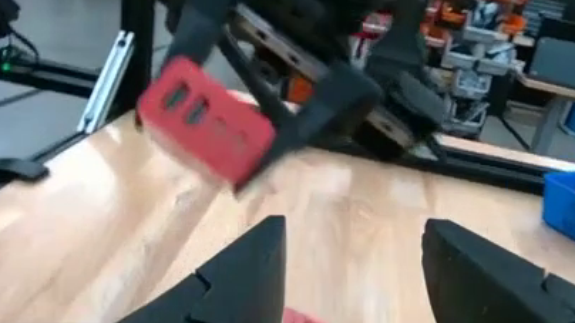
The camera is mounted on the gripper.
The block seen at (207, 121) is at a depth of 6.7 inches.
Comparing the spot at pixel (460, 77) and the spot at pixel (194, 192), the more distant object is the spot at pixel (460, 77).
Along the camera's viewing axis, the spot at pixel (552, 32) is 76.7 inches out.
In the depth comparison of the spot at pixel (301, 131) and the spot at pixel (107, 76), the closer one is the spot at pixel (301, 131).
